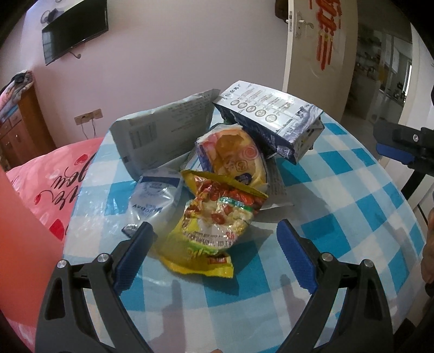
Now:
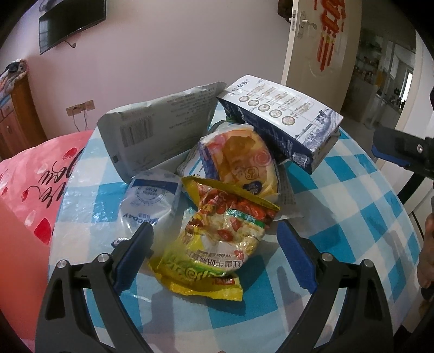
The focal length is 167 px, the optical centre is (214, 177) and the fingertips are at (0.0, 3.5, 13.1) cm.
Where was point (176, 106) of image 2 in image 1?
[175, 112]
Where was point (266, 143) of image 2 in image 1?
[254, 139]
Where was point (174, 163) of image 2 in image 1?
[177, 162]
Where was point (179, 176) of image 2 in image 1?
[181, 171]
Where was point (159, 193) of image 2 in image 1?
[163, 187]
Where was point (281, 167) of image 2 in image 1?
[271, 161]
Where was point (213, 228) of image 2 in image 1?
[208, 212]
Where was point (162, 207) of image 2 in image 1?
[166, 198]
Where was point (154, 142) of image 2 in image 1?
[159, 144]
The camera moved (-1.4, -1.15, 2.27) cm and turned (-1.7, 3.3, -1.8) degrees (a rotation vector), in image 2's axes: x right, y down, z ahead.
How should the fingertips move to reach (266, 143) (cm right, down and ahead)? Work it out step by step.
In image 1: (254, 139)
Lens distortion: small
With the camera's turn undone = (254, 139) rotated by (1.7, -3.3, 1.8) degrees = (245, 135)
Disparity in x = 245 − 266 = -21 px
Pixels from centre = 245 − 214 = 31 px
Depth = (focal length × move right − pixels from centre × move ahead) / disparity = (167 × (-1.4) − 31 × 2.27) / (-21) = (-233.8 − 70.37) / (-21) = -304.17 / (-21) = 14.5 cm
Right of the camera ≈ 4.7 cm
Down from the camera ≈ -3.1 cm
Offset = (right, down, depth) − fingertips = (4.7, -3.1, 14.5) − (0.0, 3.5, 13.1) = (4.7, -6.6, 1.4) cm
If I closed now, would that point be between the fingertips? no
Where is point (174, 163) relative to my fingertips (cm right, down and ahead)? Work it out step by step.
In image 1: (177, 162)
Lens distortion: small
With the camera's turn undone = (177, 162) rotated by (1.7, -3.3, 1.8) degrees = (167, 155)
Disparity in y = 155 − 163 = -8 px, too small to triangulate
Depth ≈ 19.2 cm
Right of the camera = (x − centre x) × depth / focal length = (174 − 214) × 19.2 / 167 = -4.6 cm
Down from the camera = (y − centre y) × depth / focal length = (163 − 177) × 19.2 / 167 = -1.6 cm
Offset = (right, down, depth) − fingertips = (-4.6, -1.6, 19.2) − (0.0, 3.5, 13.1) = (-4.6, -5.1, 6.1) cm
If I closed now, would that point be between the fingertips? no
